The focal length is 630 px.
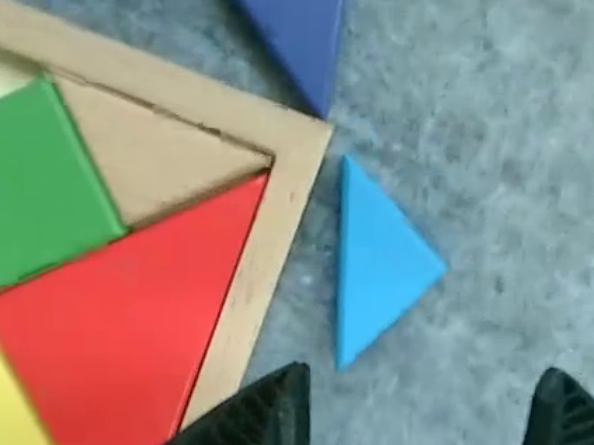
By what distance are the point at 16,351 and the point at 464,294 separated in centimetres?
10.1

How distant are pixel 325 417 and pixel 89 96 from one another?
89 mm

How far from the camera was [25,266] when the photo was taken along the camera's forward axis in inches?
5.50

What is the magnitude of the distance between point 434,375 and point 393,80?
0.07 metres

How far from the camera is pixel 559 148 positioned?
141 millimetres

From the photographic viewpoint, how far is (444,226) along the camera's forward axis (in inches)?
5.67

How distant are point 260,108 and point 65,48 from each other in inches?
1.61

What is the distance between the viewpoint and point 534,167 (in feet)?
0.47

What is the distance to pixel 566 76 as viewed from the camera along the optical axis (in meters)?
0.14

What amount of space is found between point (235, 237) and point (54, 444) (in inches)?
2.46

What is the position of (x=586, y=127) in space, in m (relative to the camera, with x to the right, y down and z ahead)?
(0.065, -0.022, 0.140)

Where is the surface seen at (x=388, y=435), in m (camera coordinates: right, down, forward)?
(0.022, 0.052, 0.149)

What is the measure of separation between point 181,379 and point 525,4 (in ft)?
0.37

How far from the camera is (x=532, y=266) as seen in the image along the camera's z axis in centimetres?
14.4

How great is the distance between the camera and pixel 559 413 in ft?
0.33

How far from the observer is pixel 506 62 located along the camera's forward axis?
0.459ft

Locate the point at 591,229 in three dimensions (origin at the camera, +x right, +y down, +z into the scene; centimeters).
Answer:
(6.8, 0.2, 14.2)

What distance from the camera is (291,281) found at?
5.80 inches
